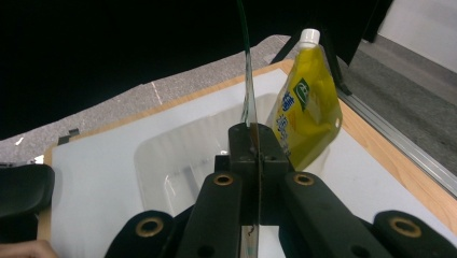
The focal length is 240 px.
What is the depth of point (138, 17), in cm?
105.2
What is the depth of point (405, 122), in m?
1.206
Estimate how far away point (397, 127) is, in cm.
118.9
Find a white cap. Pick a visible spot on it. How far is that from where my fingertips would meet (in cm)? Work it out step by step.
Where the fingertips would meet: pixel (246, 142), depth ~ 11.2 cm
White cap: pixel (308, 42), depth ~ 24.9 cm
Ahead = object depth - fingertip depth = 24.9 - 11.2 = 13.7 cm
Right of the fingertips ~ 7.7 cm
Down from the fingertips ~ -9.9 cm
Distance = sqrt(ahead**2 + right**2 + down**2) = sqrt(13.7**2 + 7.7**2 + (-9.9)**2) = 18.6 cm
